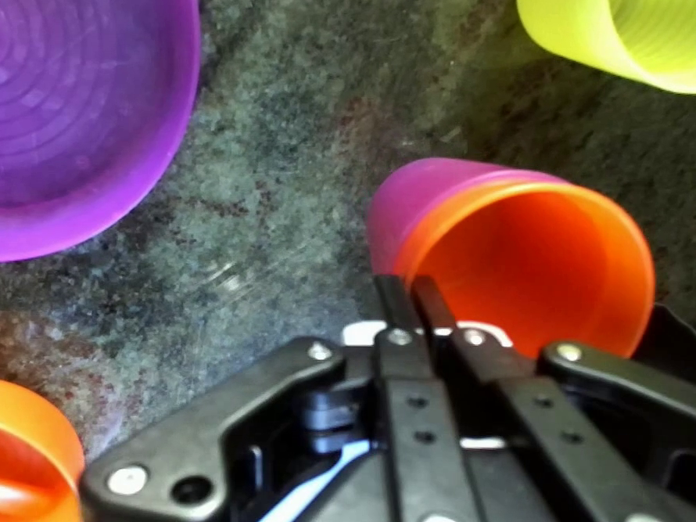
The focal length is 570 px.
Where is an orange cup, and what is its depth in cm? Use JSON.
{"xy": [530, 248], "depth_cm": 22.5}
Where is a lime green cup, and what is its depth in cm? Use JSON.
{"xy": [687, 31], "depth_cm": 21.6}
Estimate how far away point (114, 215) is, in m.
0.244
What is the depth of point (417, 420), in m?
0.092
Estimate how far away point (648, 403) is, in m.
0.105
